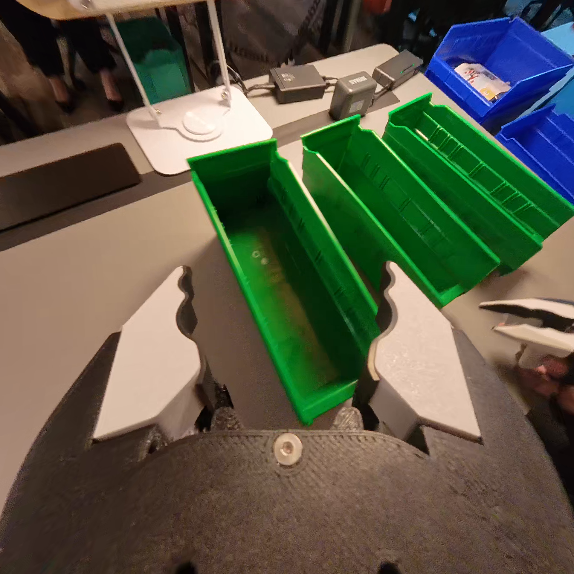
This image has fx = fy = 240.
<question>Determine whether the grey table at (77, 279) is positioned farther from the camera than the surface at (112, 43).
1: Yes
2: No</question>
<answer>2</answer>
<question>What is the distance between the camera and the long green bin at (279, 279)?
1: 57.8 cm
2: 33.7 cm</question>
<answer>2</answer>
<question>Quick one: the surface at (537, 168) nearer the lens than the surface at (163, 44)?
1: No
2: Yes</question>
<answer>2</answer>
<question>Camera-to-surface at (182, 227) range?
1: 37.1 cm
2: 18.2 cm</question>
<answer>1</answer>
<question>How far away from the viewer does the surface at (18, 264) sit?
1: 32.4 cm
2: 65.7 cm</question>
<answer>1</answer>
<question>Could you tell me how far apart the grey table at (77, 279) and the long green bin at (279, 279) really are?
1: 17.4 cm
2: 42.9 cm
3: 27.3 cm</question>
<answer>3</answer>
